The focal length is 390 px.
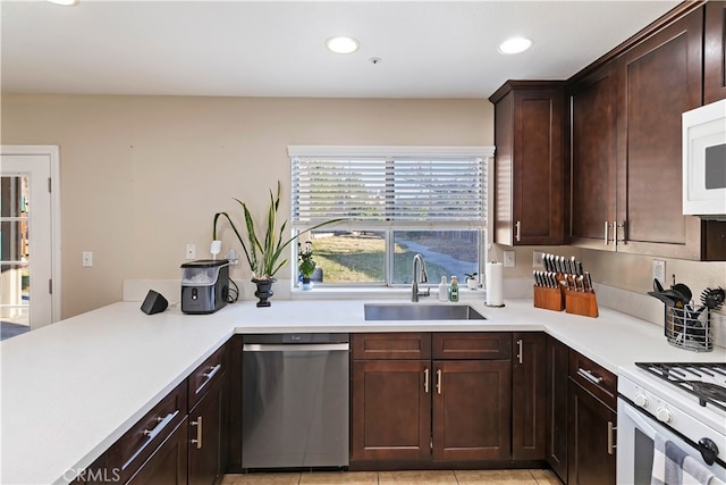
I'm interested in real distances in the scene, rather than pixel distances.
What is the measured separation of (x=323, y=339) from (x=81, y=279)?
1929mm

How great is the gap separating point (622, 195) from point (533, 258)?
0.95 m

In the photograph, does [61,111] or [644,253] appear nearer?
[644,253]

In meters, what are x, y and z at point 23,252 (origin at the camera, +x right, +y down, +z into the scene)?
(-2.39, 0.07, 2.72)

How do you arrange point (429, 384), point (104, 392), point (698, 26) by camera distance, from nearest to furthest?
point (104, 392), point (698, 26), point (429, 384)

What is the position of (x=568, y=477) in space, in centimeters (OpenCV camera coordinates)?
(104, 118, 195)

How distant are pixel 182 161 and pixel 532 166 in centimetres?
243

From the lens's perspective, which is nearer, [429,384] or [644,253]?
[644,253]

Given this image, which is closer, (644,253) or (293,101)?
(644,253)

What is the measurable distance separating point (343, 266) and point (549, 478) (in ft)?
6.03

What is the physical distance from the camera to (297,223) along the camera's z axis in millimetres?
2828

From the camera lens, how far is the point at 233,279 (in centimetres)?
279

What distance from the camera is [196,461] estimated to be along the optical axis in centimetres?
170

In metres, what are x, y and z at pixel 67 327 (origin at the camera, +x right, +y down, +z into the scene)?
(-1.58, 0.45, 2.07)

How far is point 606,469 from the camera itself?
163 centimetres

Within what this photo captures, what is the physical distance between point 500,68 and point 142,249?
2681 millimetres

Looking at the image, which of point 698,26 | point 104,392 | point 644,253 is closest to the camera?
point 104,392

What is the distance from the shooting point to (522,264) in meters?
2.88

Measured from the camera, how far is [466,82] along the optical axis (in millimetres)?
2484

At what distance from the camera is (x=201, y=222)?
2801mm

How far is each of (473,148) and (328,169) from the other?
107 centimetres

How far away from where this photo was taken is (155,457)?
1.33 metres

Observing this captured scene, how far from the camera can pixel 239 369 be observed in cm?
215
